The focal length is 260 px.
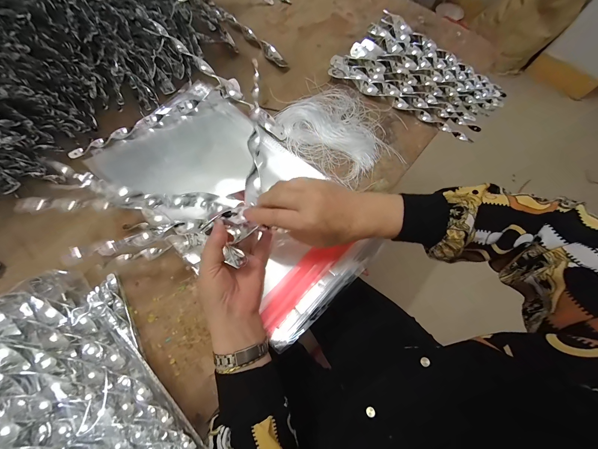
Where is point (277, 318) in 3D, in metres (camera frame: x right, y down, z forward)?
(-0.029, 0.127, 0.346)

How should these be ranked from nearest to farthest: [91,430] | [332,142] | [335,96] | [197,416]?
[91,430], [197,416], [332,142], [335,96]

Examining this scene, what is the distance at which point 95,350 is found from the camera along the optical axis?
30.1 centimetres

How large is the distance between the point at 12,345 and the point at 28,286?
2.80 inches

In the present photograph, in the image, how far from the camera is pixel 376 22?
1.824 ft

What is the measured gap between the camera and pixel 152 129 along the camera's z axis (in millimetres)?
457

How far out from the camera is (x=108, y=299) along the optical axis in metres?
0.342

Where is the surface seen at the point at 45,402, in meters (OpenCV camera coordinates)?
(-0.254, 0.178, 0.258)

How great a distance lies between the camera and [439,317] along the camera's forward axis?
3.464 ft

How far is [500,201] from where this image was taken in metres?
0.297

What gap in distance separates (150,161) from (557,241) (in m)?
0.562

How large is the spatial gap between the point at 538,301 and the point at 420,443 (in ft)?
1.318

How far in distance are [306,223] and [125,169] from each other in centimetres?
34.0

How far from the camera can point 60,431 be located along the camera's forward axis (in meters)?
0.251

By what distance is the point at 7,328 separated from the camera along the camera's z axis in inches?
11.47

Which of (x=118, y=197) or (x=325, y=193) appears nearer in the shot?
(x=325, y=193)

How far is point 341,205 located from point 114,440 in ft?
1.065

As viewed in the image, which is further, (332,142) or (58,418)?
(332,142)

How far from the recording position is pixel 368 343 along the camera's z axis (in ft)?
1.883

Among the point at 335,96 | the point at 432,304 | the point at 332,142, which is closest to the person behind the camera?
the point at 332,142

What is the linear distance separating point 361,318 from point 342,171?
0.344 m

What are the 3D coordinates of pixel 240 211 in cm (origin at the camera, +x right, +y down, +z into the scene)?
(-7.1, -1.6, 31.4)

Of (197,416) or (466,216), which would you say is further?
(197,416)
